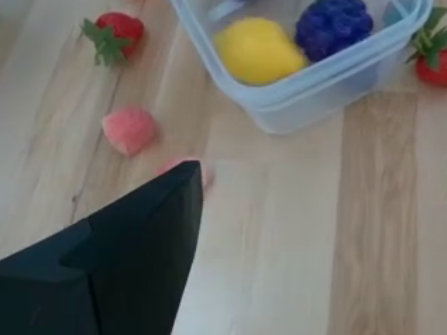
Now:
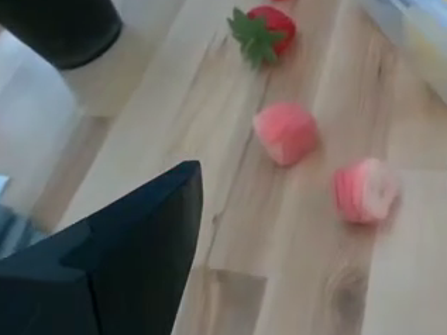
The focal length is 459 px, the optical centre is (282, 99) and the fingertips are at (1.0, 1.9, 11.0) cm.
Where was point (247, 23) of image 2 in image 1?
[97, 31]
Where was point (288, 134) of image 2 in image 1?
[130, 134]
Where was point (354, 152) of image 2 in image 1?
[185, 142]
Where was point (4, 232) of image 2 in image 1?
out of view
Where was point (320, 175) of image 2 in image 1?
[159, 161]
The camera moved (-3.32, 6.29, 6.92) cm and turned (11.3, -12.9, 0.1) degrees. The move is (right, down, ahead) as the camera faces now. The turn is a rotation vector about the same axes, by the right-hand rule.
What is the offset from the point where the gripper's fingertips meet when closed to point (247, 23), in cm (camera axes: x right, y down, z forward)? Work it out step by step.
In image 1: (97, 31)
Lens distortion: small
Corrected for the turn = (97, 31) rotated by (-11.3, 12.9, -0.1) degrees = (210, 124)
Disparity in y = 124 - 23 = 101 px
Pixels from centre = 124 - 99 = 25 px
Depth = (focal length * move down - pixels from centre * move ahead) / disparity = (459 * 6.29 - 25 * 6.92) / 101 = (2887.11 - 173) / 101 = 2714.11 / 101 = 26.9 cm
Right of the camera = (x - centre x) * depth / focal length = (247 - 282) * 26.9 / 459 = -2.1 cm
Down from the camera = (y - centre y) * depth / focal length = (23 - 99) * 26.9 / 459 = -4.5 cm
From the fingertips = (right, down, depth) - fingertips = (-2.1, -4.5, 26.9) - (1.0, 1.9, 11.0) = (-3.1, -6.4, 15.9) cm
Would the fingertips close on that exact spot? no
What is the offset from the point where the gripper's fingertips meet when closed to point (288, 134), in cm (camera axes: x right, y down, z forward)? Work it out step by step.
In image 1: (130, 134)
Lens distortion: small
Corrected for the turn = (130, 134) rotated by (-11.3, 12.9, -0.1) degrees = (236, 224)
Disparity in y = 224 - 134 = 90 px
Pixels from centre = 224 - 99 = 125 px
Depth = (focal length * move down - pixels from centre * move ahead) / disparity = (459 * 6.29 - 125 * 6.92) / 90 = (2887.11 - 865) / 90 = 2022.11 / 90 = 22.5 cm
Right of the camera = (x - centre x) * depth / focal length = (288 - 282) * 22.5 / 459 = 0.3 cm
Down from the camera = (y - centre y) * depth / focal length = (134 - 99) * 22.5 / 459 = 1.7 cm
From the fingertips = (right, down, depth) - fingertips = (0.3, 1.7, 22.5) - (1.0, 1.9, 11.0) = (-0.7, -0.2, 11.5) cm
Would the fingertips close on that exact spot? no
